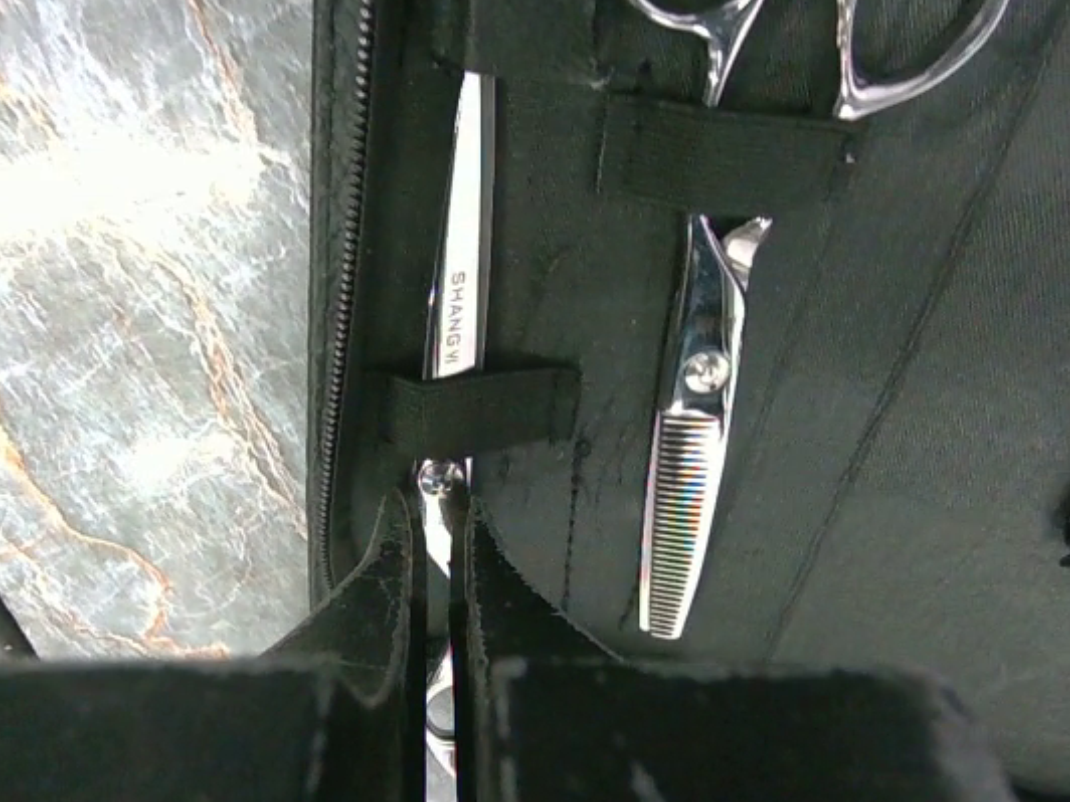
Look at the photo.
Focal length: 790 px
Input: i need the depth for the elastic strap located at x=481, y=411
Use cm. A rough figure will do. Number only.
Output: 14
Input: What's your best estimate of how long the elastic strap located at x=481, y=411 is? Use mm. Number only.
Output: 37
